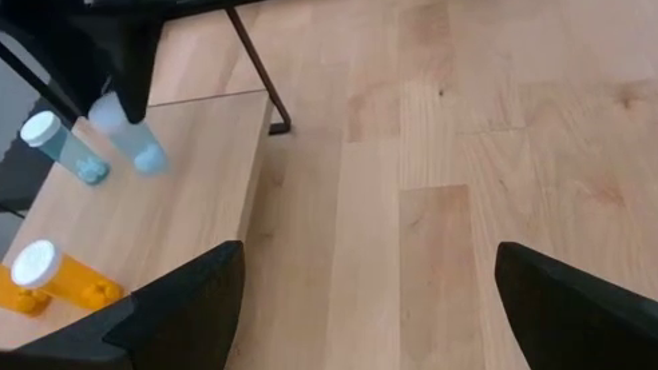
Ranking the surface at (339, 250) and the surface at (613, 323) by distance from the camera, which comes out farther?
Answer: the surface at (339, 250)
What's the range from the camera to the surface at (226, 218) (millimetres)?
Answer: 287 mm
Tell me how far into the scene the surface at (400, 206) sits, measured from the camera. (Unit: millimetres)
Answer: 308 mm
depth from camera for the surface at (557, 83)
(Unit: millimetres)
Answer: 330 mm
